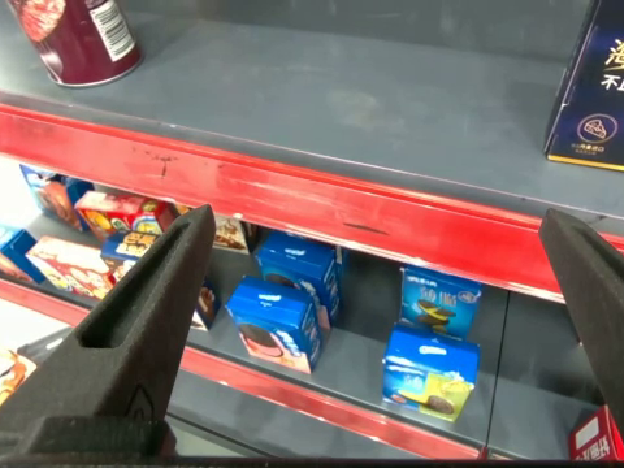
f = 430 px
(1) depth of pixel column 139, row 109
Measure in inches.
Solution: Estimated at 11.3 inches.
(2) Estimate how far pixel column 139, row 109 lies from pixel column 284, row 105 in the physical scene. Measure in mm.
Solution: 95 millimeters
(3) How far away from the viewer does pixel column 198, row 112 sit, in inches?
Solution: 11.0 inches or so.
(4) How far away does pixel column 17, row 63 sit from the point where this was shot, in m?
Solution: About 0.346 meters.
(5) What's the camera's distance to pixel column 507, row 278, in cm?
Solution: 21.6 centimeters.
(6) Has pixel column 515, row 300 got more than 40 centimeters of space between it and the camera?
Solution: Yes
